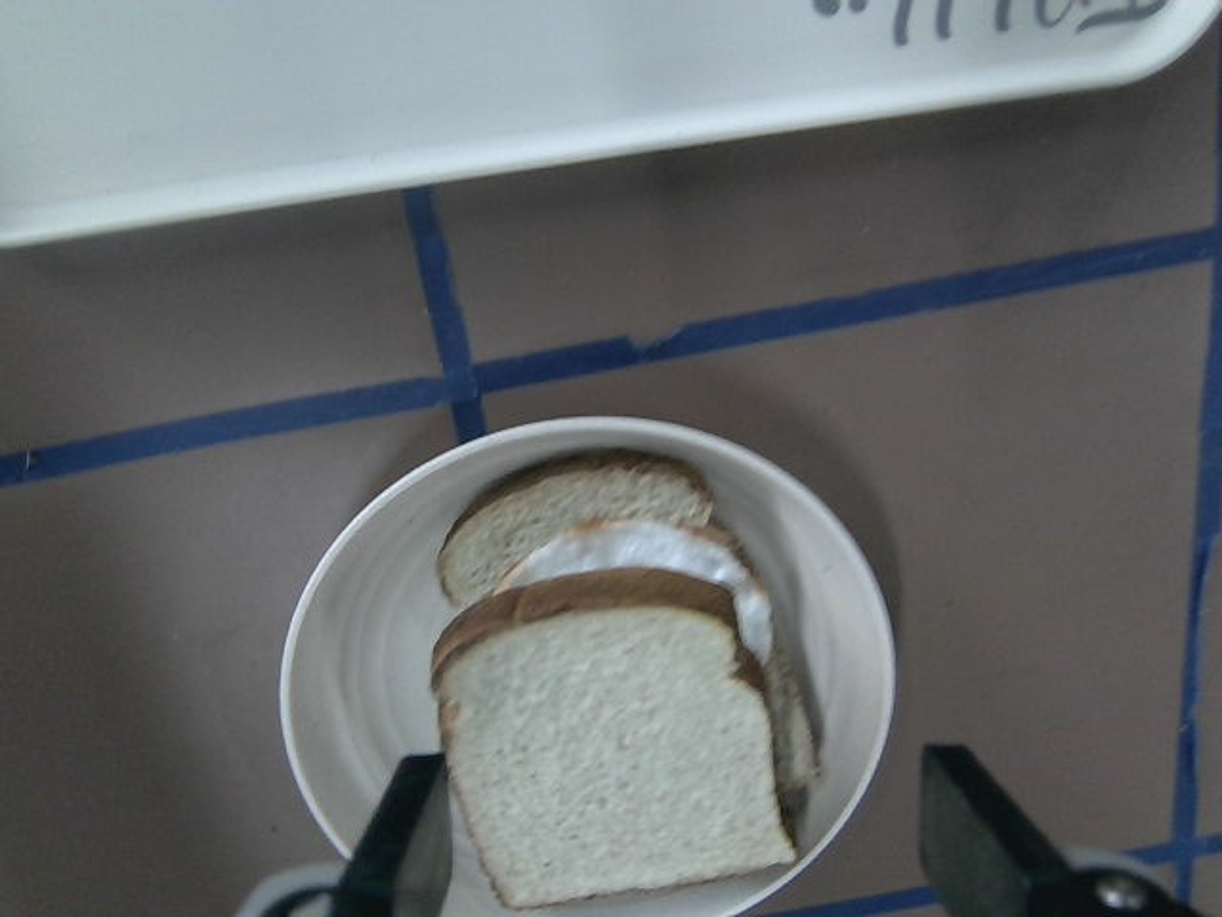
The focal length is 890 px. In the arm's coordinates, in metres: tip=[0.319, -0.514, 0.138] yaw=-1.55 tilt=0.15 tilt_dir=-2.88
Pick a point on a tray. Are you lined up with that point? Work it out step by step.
Tray: pixel (172, 109)
Spot straight below the gripper: (646, 592)
Gap right in the picture ≈ -0.126 m
Gap up in the picture ≈ 0.132 m
Picture right, in the arm's axes = (cos(yaw), sin(yaw)) = (cos(-1.55), sin(-1.55)) = (0.021, -1.000)
Picture up, in the arm's axes = (-sin(yaw), cos(yaw)) = (1.000, 0.021)
Move = gap right × picture right + gap up × picture up = -0.126 × (0.021, -1.000) + 0.132 × (1.000, 0.021) = (0.129, 0.129) m
Target = tip + move = (0.319, -0.514) + (0.129, 0.129) = (0.448, -0.385) m
Length of the move = √(0.129² + 0.129²) = 0.182 m
Lined up (within 0.02 m)? 0.182 ≥ 0.02, so no
